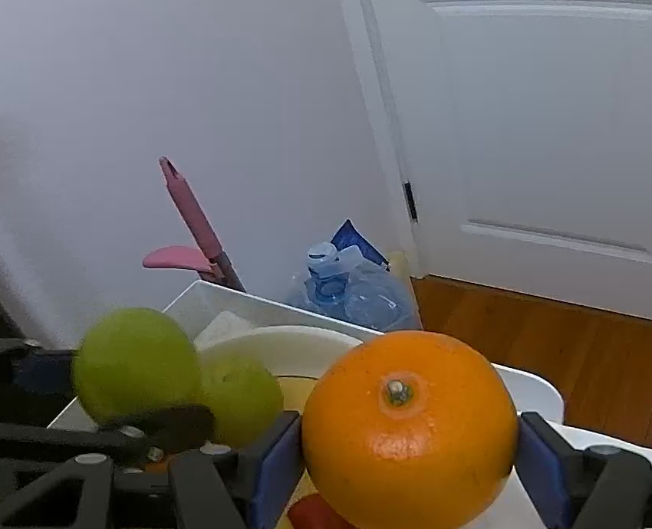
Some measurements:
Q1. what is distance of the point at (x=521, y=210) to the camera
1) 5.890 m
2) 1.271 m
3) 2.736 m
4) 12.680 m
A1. 2

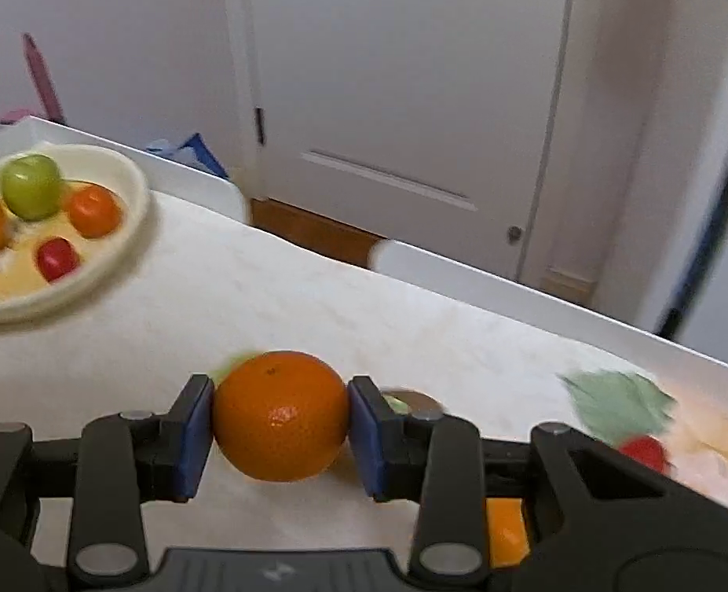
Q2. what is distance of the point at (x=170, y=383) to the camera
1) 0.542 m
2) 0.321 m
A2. 2

